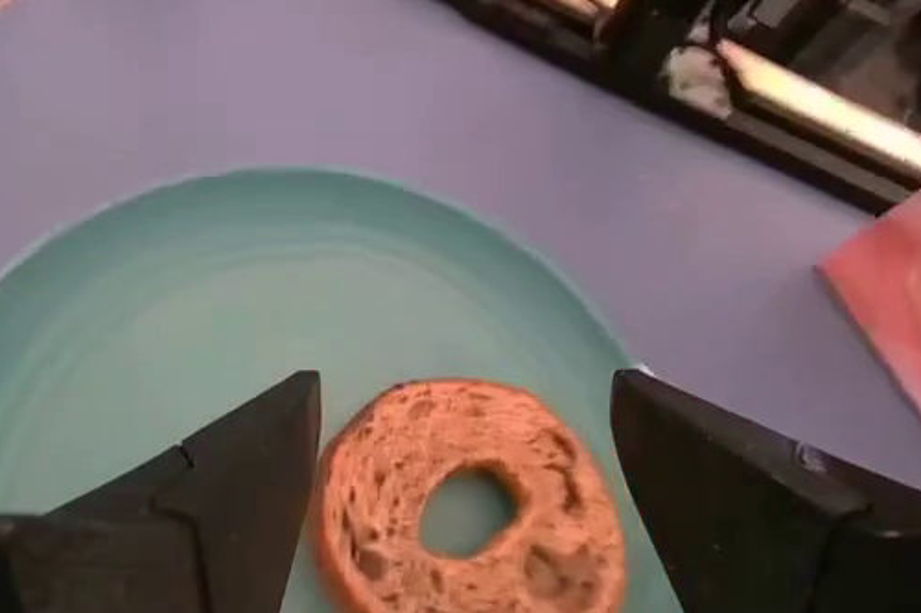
**Question:** Which direction, left or right, aligns the end effector with the bagel @ (x=472, y=497)? Tell me briefly.
**Answer:** Right, I think.

**Question:** Tell me the up/down offset of the bagel @ (x=472, y=497) relative to the end effector's line of sight in the wrist image. Tell me briefly.
**Answer:** Roughly 0.088 m down.

**Question:** How far into the scene is the bagel @ (x=472, y=497), counting from the camera? Tell me briefly.
**Answer:** Its depth is about 0.210 m.

